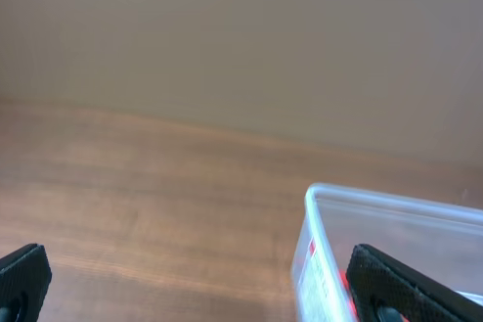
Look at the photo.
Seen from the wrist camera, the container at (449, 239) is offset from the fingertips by 24.6 centimetres right.
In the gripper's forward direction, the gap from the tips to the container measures 16.9 centimetres.
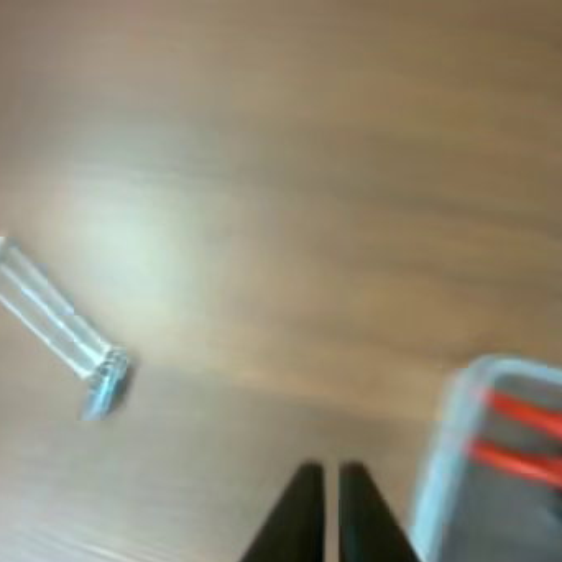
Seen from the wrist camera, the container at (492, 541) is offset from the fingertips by 10.2 centimetres right.
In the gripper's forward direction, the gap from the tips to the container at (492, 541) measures 17.5 centimetres.
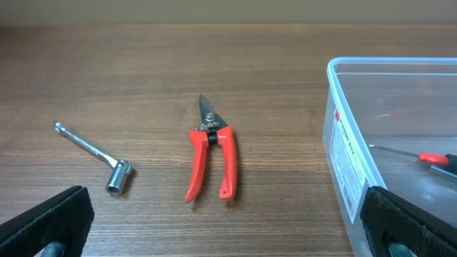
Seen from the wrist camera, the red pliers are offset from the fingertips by 1.8 centimetres left.
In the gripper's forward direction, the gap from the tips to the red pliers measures 21.4 centimetres.
